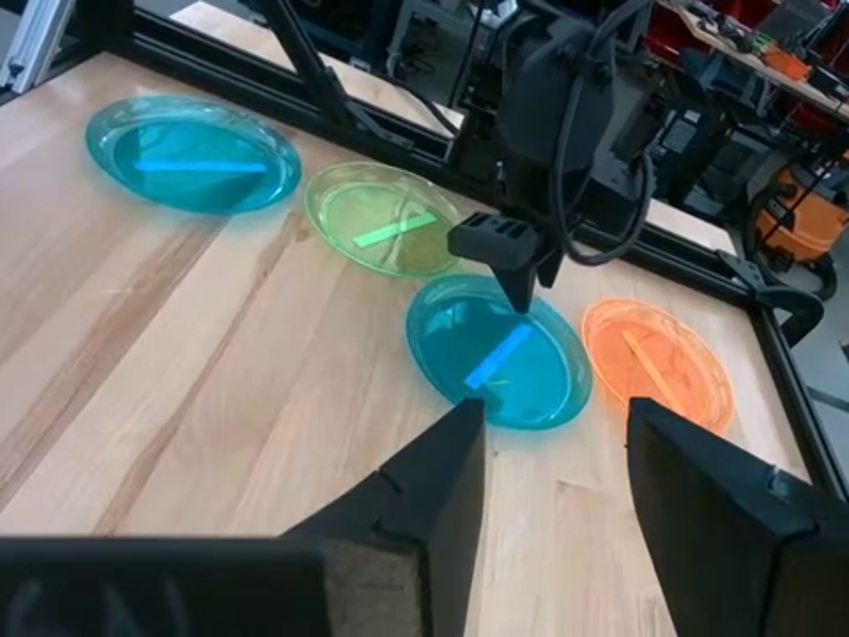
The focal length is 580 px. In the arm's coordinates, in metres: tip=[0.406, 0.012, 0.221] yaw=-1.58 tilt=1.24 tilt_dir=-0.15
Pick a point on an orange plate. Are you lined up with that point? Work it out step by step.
Orange plate: pixel (655, 361)
Going straight down, the gripper lands: below the picture
Error right in the picture ≈ 0.234 m
Error up in the picture ≈ 0.306 m
Picture right, in the arm's axes = (cos(yaw), sin(yaw)) = (cos(-1.58), sin(-1.58)) = (-0.009, -1.000)
Picture up, in the arm's axes = (-sin(yaw), cos(yaw)) = (1.000, -0.009)
Move = error right * picture right + error up * picture up = 0.234 * (-0.009, -1.000) + 0.306 * (1.000, -0.009) = (0.304, -0.237) m
Goal = tip + move = (0.406, 0.012) + (0.304, -0.237) = (0.710, -0.225) m
Distance to move = sqrt(0.304^2 + (-0.237)^2) = 0.385 m
Lined up (within 0.02 m)? 0.385 >= 0.02, so no
